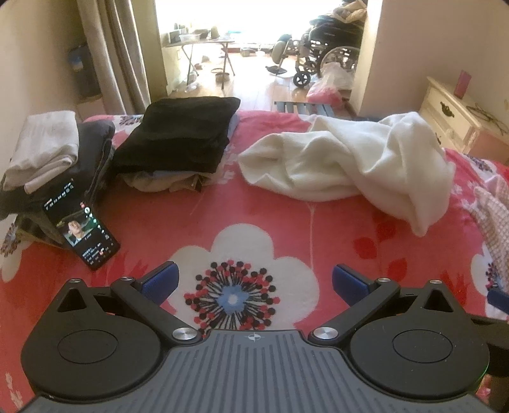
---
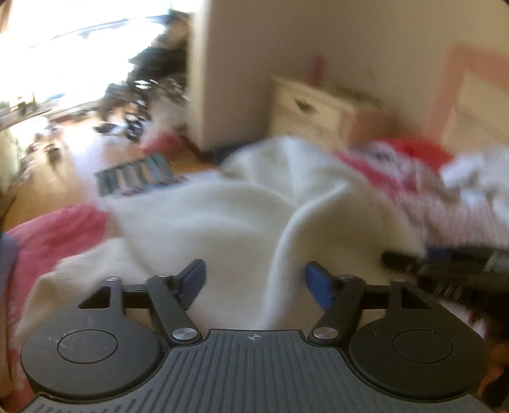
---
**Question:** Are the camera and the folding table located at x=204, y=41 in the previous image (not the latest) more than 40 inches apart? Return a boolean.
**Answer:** True

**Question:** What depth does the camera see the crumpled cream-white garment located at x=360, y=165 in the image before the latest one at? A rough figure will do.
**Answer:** Roughly 15 inches.

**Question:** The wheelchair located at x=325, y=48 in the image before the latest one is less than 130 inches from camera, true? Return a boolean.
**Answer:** True

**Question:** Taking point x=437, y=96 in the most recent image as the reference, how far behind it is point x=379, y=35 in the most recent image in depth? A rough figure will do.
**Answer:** Roughly 8 inches.

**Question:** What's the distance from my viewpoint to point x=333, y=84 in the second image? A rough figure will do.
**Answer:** Roughly 46 inches.

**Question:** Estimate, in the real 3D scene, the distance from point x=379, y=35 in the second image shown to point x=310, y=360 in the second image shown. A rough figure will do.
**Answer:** Roughly 57 inches.

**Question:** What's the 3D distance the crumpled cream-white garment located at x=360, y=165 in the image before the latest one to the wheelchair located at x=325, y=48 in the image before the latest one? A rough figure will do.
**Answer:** Roughly 70 inches.

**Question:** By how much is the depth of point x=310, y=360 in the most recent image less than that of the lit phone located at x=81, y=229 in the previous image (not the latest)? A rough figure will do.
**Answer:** 11 inches.

